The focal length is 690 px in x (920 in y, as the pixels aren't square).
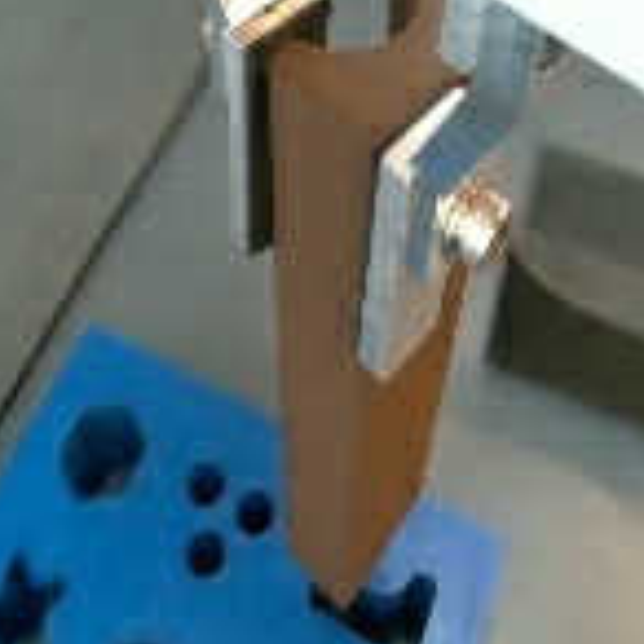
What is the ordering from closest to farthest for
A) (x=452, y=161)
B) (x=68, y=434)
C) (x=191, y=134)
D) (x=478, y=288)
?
(x=452, y=161)
(x=68, y=434)
(x=478, y=288)
(x=191, y=134)

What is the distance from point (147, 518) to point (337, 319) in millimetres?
192

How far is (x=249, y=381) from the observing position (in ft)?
1.324

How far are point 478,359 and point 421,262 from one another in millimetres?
298

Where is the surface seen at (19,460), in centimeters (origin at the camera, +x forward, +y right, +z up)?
(32.9, -14.9, -5.1)

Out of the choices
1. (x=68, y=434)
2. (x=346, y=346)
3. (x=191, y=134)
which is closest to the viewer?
(x=346, y=346)

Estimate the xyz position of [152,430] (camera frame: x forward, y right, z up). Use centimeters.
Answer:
(33.5, -8.4, -4.0)

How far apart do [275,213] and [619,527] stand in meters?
0.277

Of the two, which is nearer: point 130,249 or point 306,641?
point 306,641

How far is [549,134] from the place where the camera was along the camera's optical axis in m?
0.485

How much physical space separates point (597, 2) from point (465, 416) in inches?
12.82

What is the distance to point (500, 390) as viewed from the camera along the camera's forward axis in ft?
1.295

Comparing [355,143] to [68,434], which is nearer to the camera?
[355,143]

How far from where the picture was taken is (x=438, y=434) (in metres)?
0.383

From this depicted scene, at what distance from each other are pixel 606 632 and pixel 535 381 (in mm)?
110

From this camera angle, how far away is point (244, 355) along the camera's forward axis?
41.3cm

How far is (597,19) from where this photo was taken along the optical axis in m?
0.073

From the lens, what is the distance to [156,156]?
0.491 meters

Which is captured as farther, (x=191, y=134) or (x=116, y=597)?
(x=191, y=134)

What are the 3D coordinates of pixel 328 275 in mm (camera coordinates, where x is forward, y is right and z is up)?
(149, 1, 7)

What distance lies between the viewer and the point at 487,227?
11.4cm

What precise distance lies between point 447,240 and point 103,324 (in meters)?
0.350

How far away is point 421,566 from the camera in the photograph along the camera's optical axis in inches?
11.75
